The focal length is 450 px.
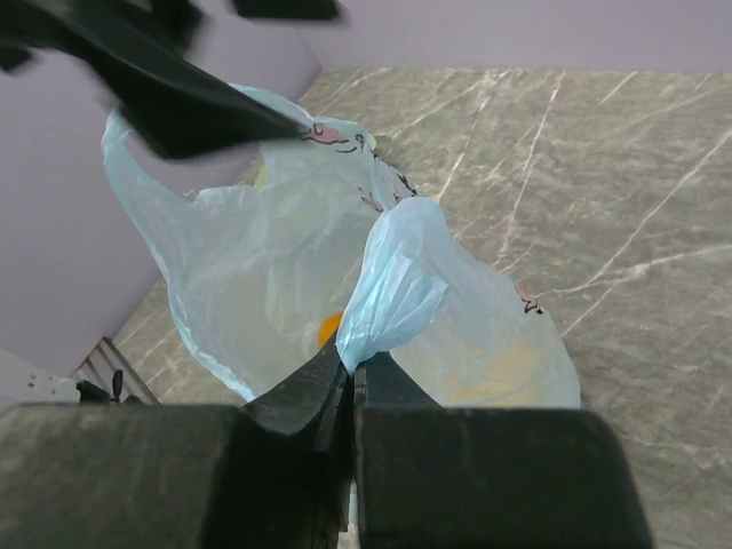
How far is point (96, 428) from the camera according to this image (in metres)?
0.033

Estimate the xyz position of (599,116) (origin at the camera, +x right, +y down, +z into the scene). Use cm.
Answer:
(28.1, -19.5, 55.6)

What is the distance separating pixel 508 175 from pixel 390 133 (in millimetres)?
242

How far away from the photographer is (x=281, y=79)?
0.938m

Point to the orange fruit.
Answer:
[329, 327]

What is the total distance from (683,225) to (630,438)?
21.7 centimetres

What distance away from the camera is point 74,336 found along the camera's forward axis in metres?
0.800

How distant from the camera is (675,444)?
357 mm

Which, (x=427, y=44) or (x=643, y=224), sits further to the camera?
(x=427, y=44)

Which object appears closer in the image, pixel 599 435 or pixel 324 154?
pixel 599 435

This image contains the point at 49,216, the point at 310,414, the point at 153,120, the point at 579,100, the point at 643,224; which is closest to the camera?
the point at 310,414

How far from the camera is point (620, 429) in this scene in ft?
1.244

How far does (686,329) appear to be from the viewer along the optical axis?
0.393 meters

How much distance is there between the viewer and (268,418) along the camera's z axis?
0.232 feet

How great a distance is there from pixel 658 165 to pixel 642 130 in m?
0.057

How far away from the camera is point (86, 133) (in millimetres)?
714

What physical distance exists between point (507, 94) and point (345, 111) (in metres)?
0.311

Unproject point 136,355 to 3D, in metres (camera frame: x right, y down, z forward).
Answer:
(-0.407, 0.142, 0.764)
